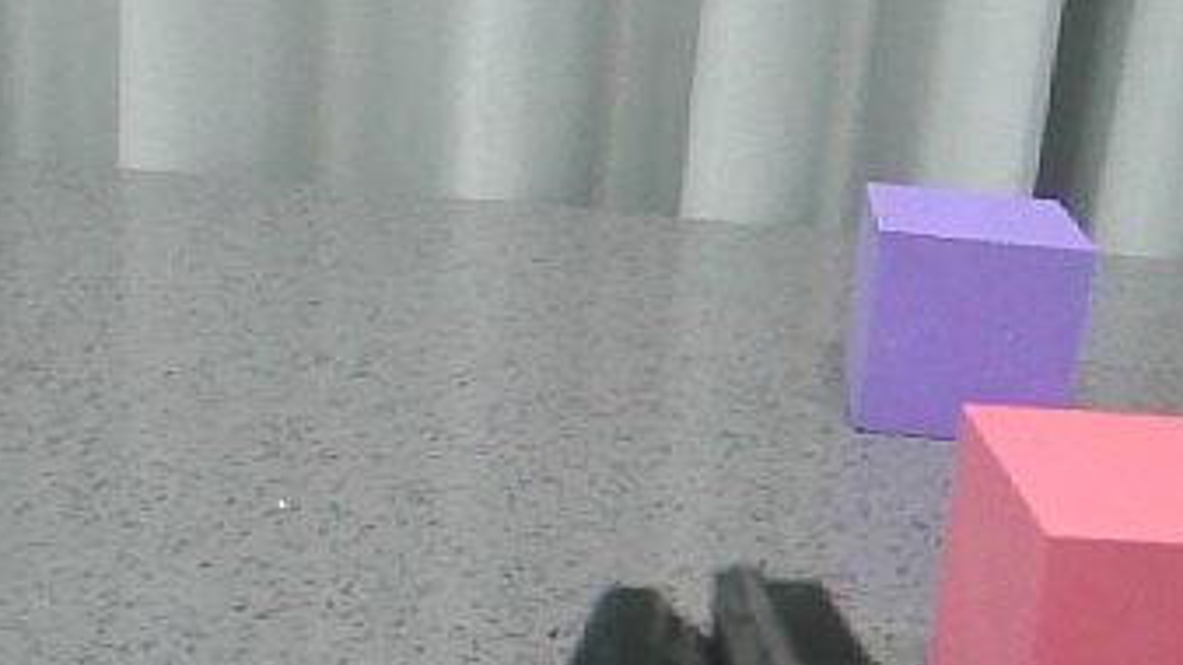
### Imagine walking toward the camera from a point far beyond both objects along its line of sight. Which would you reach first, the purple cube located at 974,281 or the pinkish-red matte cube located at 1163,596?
The purple cube

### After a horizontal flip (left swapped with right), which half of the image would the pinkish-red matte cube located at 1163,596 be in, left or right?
Left

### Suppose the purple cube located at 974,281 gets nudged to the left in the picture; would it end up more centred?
Yes

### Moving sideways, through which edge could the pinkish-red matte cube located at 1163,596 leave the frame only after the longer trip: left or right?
Left

